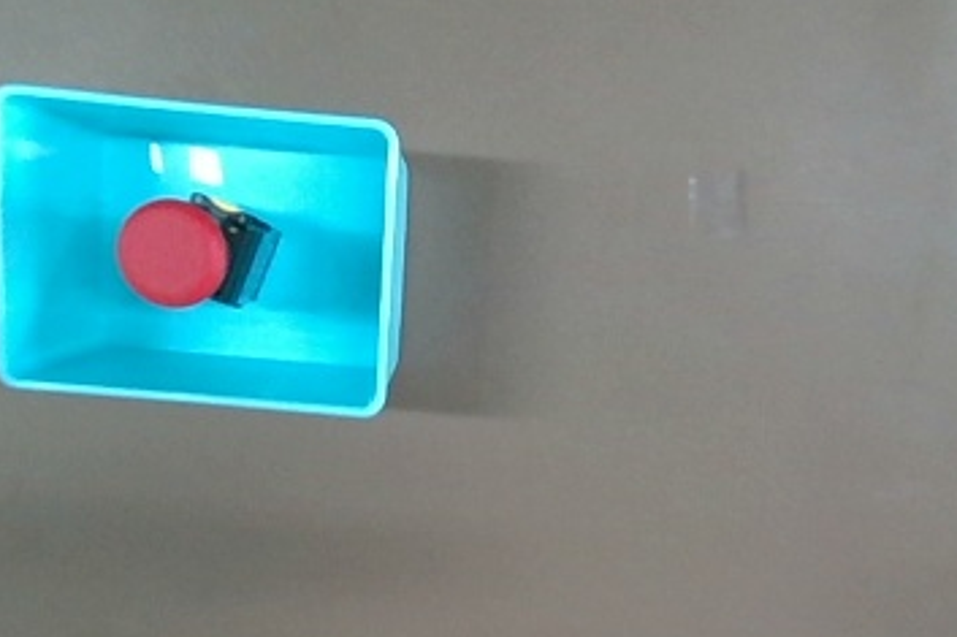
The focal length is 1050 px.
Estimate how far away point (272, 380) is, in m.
0.427
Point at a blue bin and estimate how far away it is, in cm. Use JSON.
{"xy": [79, 158], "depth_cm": 42.2}
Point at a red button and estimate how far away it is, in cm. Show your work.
Pixel: (172, 242)
Edge pixels: (123, 229), (222, 278)
Span in pixels = sqrt((222 - 123)**2 + (278 - 229)**2) = 110 px
Actual span ~ 3.8 cm
Distance = focal length * actual span / span in pixels = 1050 * 3.8 / 110 = 36.3 cm
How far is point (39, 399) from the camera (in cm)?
45.8
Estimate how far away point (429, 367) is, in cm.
46.2
